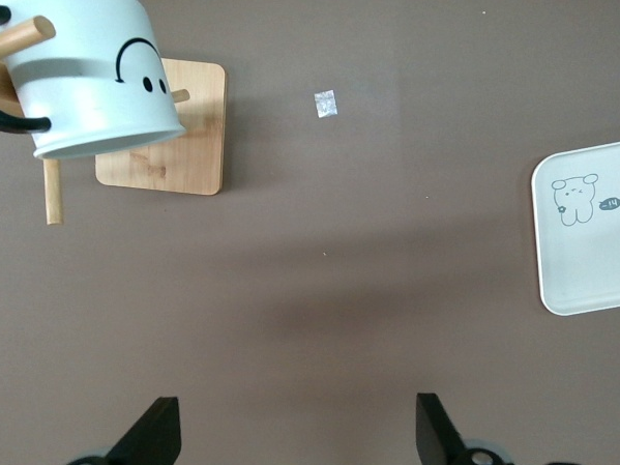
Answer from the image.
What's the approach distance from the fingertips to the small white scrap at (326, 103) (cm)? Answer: Roughly 35.6 centimeters.
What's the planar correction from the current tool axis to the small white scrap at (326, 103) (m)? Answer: Right 0.010 meters, up 0.218 meters.
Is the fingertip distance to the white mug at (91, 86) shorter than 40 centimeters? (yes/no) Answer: Yes.
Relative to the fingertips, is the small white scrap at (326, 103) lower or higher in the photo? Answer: Higher.
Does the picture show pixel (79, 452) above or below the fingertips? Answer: Below.
